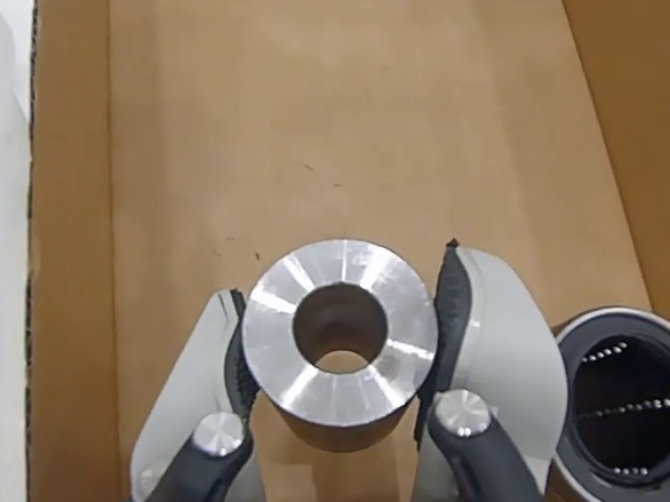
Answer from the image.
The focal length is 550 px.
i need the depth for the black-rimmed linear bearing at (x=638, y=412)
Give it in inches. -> 5.5 inches
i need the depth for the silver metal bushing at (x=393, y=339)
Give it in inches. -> 4.2 inches
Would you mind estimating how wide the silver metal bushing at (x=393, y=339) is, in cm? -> 3.8 centimetres
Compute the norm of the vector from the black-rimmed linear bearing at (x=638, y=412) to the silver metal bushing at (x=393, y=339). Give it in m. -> 0.078 metres
